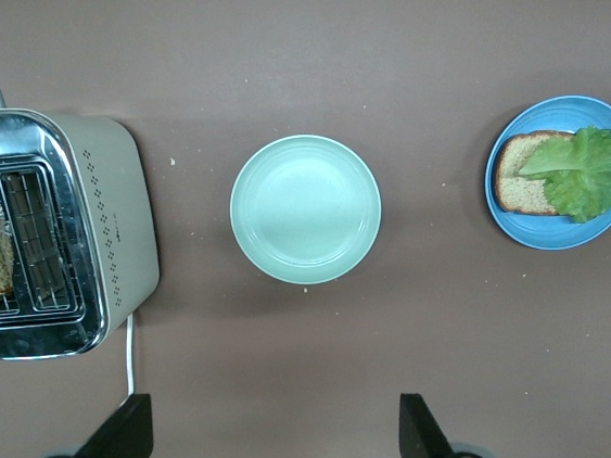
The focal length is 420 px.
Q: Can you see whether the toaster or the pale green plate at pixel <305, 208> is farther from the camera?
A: pale green plate
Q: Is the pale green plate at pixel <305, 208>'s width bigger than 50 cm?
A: No.
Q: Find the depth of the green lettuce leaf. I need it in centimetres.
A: 53.4
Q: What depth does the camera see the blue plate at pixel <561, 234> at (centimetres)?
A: 57.1
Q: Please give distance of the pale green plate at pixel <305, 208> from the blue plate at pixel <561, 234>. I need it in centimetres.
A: 35.2
